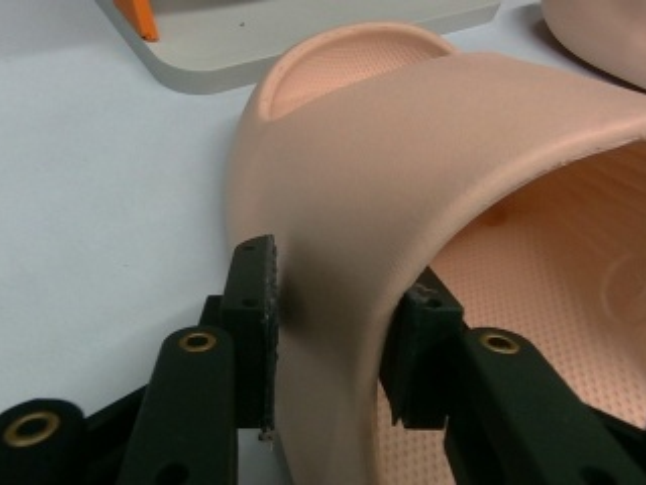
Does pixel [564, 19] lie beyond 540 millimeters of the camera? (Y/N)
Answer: N.
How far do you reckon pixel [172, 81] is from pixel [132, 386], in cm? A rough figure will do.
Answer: 13 centimeters.
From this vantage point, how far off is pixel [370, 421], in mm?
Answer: 78 millimeters.
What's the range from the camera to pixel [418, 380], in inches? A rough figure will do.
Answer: 3 inches.
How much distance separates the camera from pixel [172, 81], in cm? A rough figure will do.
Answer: 19 centimeters.
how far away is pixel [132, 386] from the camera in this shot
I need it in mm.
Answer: 114 millimeters.
